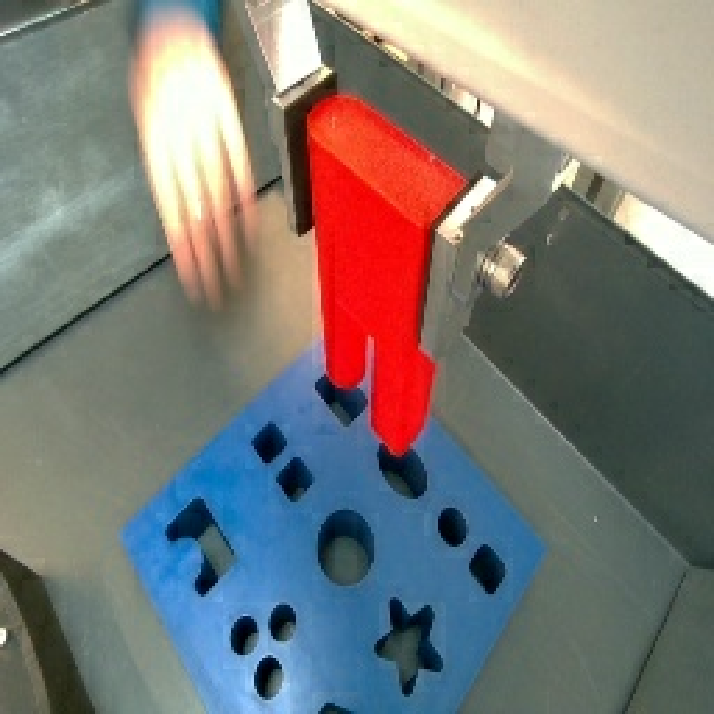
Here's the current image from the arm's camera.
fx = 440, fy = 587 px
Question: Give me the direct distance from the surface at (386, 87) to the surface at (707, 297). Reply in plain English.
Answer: I'd say 29.7 cm.

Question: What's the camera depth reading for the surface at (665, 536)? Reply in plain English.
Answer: Roughly 38.8 cm from the viewpoint.

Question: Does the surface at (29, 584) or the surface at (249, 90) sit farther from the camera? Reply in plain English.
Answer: The surface at (249, 90) is further.

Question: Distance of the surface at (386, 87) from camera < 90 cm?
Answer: Yep

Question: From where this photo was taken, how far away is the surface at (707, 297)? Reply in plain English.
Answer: That's 30.7 cm.

